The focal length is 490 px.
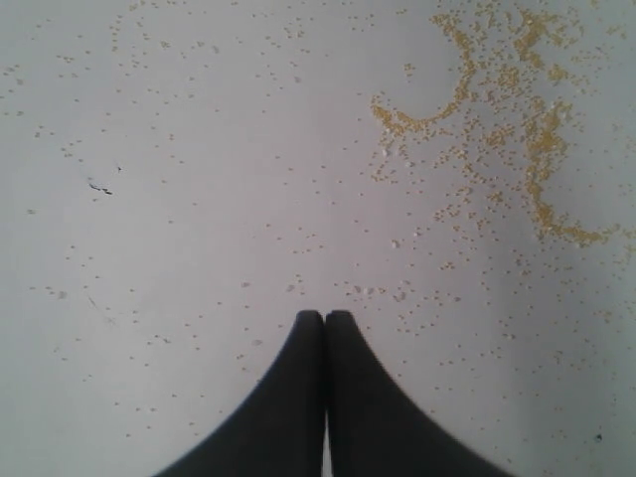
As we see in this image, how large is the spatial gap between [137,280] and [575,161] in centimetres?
29.5

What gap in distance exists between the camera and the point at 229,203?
0.311 meters

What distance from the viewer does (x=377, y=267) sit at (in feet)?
1.049

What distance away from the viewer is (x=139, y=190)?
1.004ft

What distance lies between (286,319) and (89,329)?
121 millimetres

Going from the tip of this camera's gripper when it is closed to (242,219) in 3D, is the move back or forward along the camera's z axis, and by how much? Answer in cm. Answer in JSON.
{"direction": "forward", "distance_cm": 19.2}

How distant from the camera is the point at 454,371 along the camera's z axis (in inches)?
12.77

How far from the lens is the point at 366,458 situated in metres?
0.062

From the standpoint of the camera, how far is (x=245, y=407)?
3.01 inches

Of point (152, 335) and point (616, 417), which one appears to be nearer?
point (152, 335)

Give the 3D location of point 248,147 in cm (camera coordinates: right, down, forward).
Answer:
(-4.3, -4.4, 31.2)

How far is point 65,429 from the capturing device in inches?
11.94

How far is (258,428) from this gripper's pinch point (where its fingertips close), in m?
0.051

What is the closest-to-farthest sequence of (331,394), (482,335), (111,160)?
(331,394) → (111,160) → (482,335)

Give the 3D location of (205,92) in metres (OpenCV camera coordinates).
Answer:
(-0.071, -0.078, 0.310)

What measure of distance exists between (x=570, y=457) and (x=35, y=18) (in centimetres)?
44.5

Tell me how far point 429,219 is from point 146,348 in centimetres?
19.8

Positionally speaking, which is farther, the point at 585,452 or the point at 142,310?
the point at 585,452

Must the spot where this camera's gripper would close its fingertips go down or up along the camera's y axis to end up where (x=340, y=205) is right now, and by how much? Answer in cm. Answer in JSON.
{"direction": "up", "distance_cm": 3.9}

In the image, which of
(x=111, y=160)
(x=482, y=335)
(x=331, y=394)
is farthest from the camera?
(x=482, y=335)

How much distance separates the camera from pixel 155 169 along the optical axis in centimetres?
30.7

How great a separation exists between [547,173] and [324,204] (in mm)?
150

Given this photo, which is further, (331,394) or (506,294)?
(506,294)

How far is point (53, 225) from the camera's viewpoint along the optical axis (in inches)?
11.87

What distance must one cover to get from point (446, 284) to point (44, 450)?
272 millimetres

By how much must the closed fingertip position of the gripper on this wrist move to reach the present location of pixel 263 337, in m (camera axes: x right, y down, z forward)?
(-0.036, 0.045, 0.194)

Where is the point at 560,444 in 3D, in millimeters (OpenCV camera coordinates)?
(163, 153, 330)
